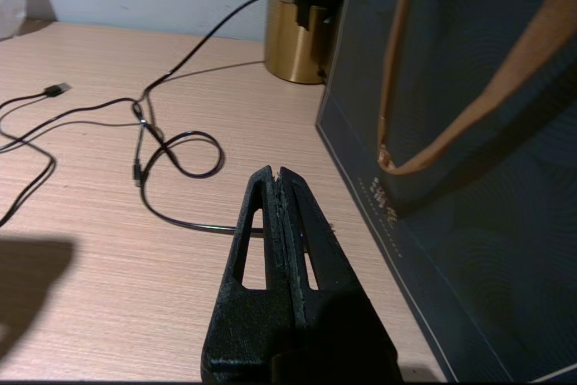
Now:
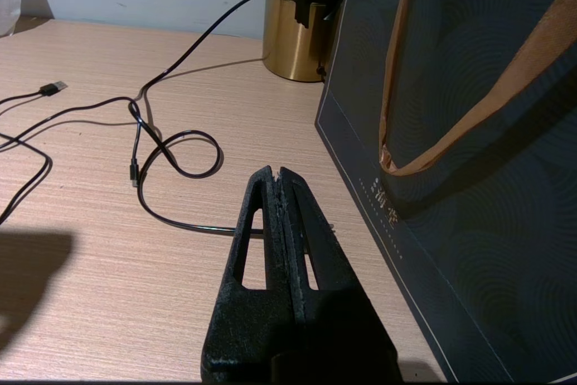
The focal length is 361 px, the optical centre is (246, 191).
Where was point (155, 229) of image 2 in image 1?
[158, 227]
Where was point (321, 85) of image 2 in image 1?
[321, 87]
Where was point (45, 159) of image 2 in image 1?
[50, 159]
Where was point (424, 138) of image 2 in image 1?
[422, 138]
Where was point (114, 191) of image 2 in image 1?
[117, 191]
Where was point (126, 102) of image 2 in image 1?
[129, 103]
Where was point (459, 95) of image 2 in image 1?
[456, 95]
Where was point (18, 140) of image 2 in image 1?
[22, 140]
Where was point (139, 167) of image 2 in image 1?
[142, 167]
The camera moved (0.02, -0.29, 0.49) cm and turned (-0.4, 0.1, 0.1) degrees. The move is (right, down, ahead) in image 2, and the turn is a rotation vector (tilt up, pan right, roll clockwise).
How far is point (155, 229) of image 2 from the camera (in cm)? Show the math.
Match in image 1: (158, 227)
Lens distortion: small
With the camera's turn undone = (158, 227) rotated by (0.4, -0.1, -0.1) degrees = (157, 225)
Shift in y = 225 - 229 = -4 px, too small to triangulate
Estimated depth ≈ 33.6 cm
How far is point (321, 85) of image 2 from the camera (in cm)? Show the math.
Match in image 1: (321, 87)
Lens distortion: small
With the camera's turn undone = (321, 87) rotated by (0.4, -0.1, -0.1) degrees = (320, 84)
Shift in x = 320 - 321 = -1 px, too small to triangulate
Estimated depth ≈ 51.4 cm
